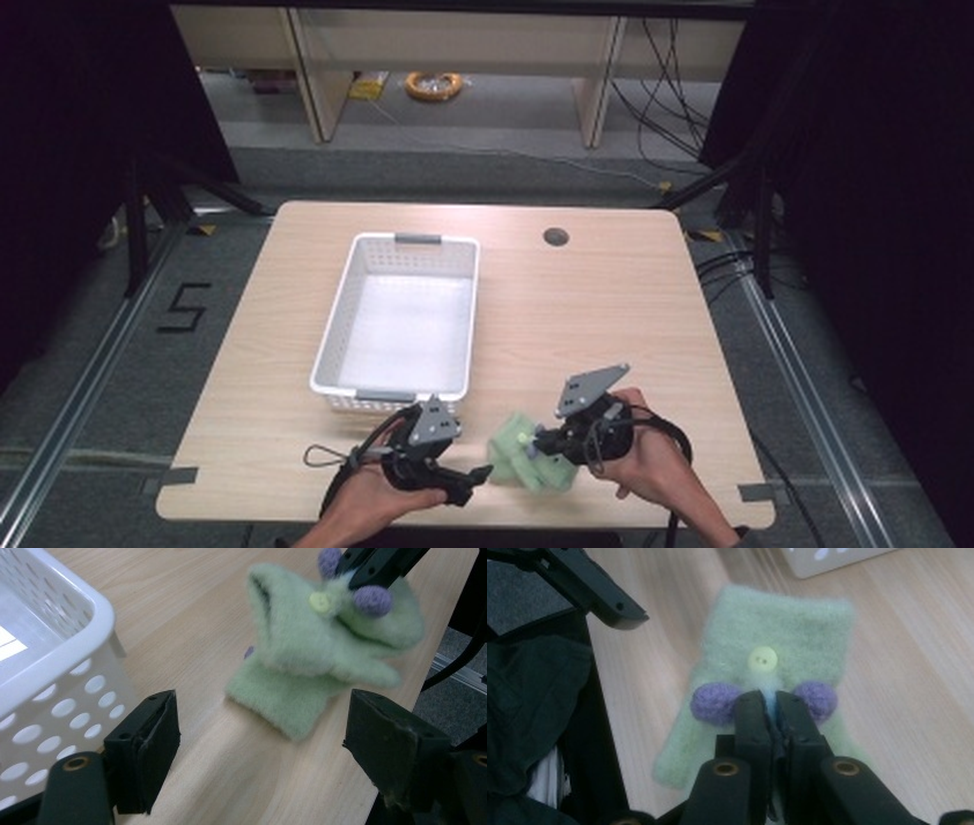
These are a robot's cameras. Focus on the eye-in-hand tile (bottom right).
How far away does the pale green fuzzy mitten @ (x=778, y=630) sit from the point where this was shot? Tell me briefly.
Looks like 103 millimeters.
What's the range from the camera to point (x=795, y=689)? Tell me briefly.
About 95 millimeters from the camera.
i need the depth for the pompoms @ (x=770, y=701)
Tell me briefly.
Somewhere near 92 millimeters.
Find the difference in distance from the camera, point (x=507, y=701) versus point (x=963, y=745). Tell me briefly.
Around 134 millimeters deeper.
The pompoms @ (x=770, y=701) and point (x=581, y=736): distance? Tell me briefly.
Estimated: 230 millimeters.
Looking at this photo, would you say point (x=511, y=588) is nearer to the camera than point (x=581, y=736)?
no
